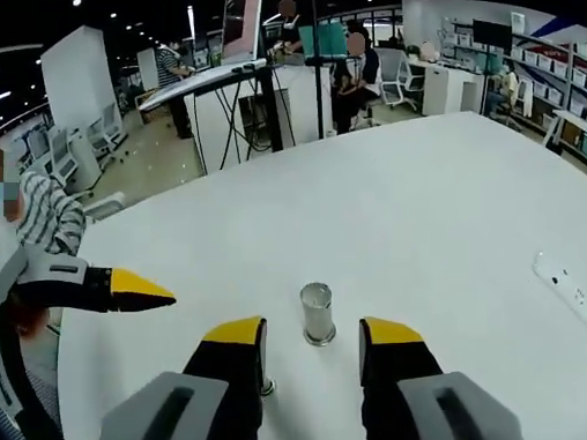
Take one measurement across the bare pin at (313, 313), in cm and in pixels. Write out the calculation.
Physical size ≈ 1.9 cm
Edges: (303, 315), (332, 312)
Size in the image = √((332 − 303)² + (315 − 312)²) = 29 px
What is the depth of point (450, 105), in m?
2.39
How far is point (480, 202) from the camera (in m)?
0.29
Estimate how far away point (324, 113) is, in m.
1.89
